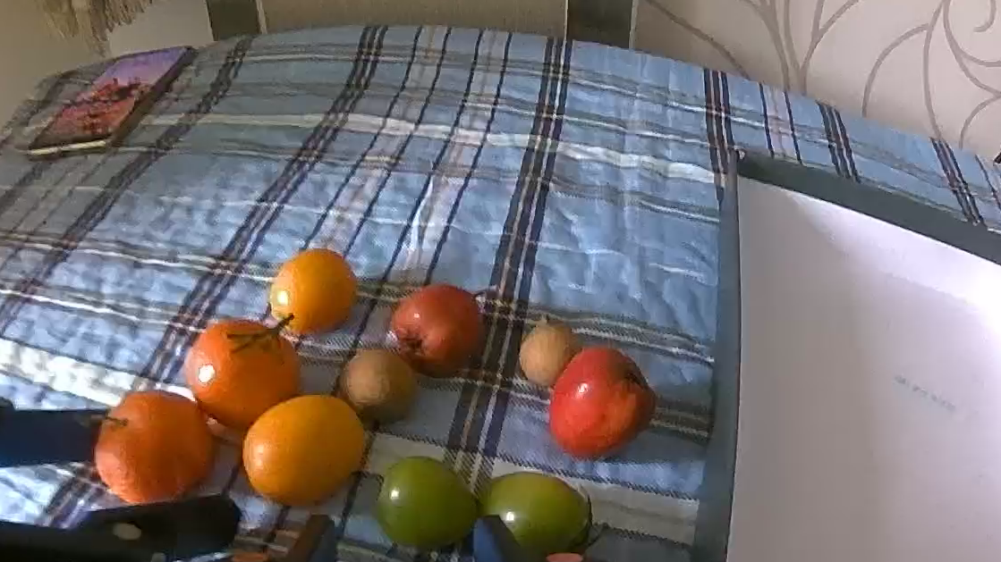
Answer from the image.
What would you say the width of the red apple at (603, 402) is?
Approx. 1.3 in.
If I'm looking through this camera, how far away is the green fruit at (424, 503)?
Approx. 7.2 in.
